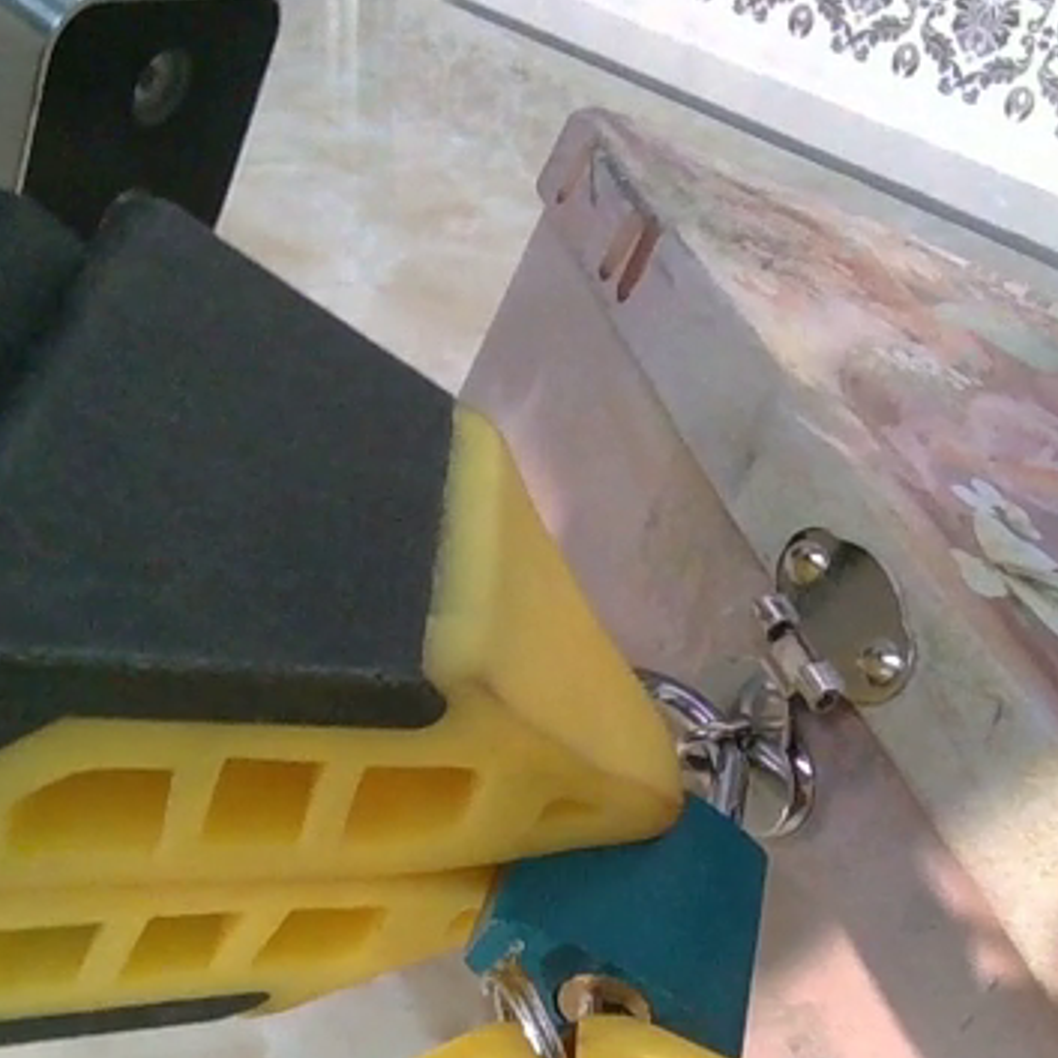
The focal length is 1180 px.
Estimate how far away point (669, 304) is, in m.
0.160
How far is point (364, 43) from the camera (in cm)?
60.5
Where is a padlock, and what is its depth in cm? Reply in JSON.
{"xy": [642, 915], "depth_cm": 9.8}
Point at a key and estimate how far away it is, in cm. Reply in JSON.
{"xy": [537, 1014], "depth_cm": 9.0}
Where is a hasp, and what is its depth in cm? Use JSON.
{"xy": [840, 624], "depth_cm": 12.4}
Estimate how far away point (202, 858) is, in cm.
8.4
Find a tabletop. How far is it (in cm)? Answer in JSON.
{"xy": [337, 151], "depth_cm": 50.2}
